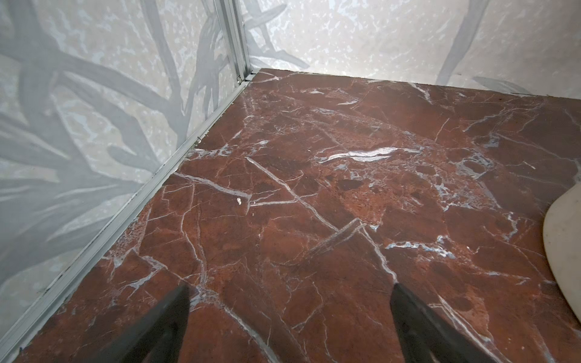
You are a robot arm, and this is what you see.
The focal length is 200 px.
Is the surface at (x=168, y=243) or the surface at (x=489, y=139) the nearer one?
the surface at (x=168, y=243)
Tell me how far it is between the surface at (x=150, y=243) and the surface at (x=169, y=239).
17 millimeters
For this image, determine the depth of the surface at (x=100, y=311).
162 millimeters
